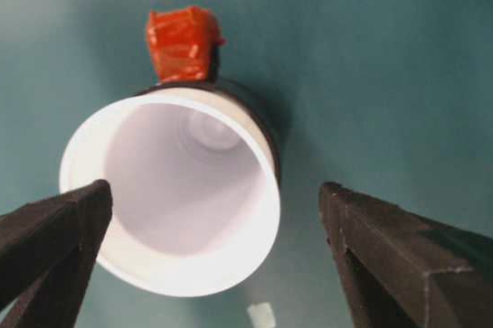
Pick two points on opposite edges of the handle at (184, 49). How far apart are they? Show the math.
Physical size ≈ 2.7 cm
Edges: (184, 8), (184, 81)
Size in the image = 81 - 8 = 73 px
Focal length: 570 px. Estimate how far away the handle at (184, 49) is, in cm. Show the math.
Depth = focal length × physical size / size in the image = 570 × 2.7 / 73 = 21.1 cm
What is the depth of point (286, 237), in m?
0.290
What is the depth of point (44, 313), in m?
0.097
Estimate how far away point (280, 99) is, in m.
0.273
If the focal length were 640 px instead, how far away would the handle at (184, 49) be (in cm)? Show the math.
Depth = focal length × physical size / size in the image = 640 × 2.7 / 73 = 23.7 cm
